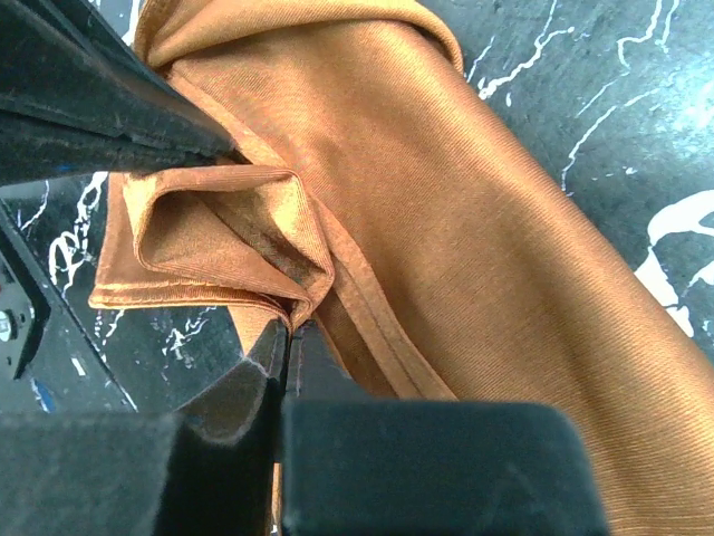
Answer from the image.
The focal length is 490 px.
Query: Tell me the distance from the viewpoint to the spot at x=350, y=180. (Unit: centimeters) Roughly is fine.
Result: 14
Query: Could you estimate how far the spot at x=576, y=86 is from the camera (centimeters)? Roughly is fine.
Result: 12
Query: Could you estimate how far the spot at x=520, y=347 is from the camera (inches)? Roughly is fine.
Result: 5
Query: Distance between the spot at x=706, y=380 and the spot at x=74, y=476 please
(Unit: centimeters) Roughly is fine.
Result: 12
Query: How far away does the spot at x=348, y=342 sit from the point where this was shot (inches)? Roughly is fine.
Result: 6
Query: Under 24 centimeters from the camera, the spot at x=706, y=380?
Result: Yes
